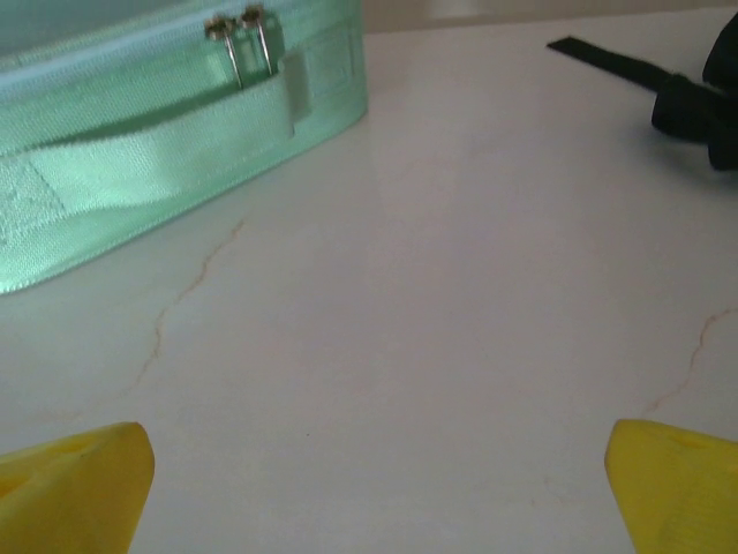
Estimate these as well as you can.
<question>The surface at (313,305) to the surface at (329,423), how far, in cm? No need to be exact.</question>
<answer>5</answer>
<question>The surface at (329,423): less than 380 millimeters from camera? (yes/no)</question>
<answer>Yes.</answer>
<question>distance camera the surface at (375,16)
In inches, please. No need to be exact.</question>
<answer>15</answer>
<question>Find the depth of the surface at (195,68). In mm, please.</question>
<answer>191</answer>
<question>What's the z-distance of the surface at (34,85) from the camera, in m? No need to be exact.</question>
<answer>0.16</answer>
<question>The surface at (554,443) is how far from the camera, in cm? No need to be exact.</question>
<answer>15</answer>
